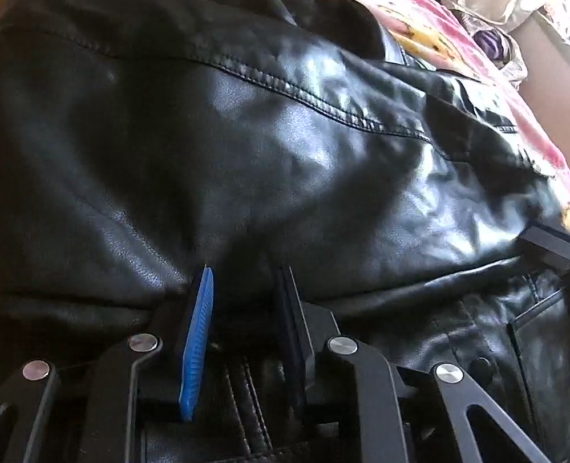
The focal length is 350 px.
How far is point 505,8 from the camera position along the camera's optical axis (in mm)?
1290

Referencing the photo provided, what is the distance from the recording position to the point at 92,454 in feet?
0.150

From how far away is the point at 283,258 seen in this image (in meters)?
0.126

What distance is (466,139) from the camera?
0.763ft

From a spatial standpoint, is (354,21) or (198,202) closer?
(198,202)

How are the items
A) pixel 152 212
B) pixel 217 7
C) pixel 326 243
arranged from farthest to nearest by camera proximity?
pixel 217 7 > pixel 326 243 > pixel 152 212

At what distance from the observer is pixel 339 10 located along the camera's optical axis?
0.934 ft

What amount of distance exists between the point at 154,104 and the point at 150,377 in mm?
98

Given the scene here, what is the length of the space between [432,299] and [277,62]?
14.1 centimetres

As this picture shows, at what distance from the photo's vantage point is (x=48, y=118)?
10.0cm

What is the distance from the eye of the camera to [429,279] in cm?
16.2

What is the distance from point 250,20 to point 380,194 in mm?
114

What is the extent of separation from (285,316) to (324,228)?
5.1cm

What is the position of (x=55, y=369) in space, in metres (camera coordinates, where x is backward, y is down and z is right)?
(-0.065, 0.034, -0.052)

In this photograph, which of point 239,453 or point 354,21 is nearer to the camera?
point 239,453

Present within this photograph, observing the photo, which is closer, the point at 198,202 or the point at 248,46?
the point at 198,202

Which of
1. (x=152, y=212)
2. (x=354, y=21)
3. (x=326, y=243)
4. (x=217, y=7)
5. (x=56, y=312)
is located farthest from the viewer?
(x=354, y=21)

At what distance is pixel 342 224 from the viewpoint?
0.143m

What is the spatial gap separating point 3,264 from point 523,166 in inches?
12.92

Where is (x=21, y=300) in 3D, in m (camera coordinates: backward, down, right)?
(-0.083, 0.023, -0.078)

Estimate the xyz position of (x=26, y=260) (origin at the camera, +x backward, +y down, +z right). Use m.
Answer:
(-0.086, 0.011, -0.077)

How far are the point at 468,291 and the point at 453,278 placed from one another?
0.025 metres

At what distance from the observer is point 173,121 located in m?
0.122
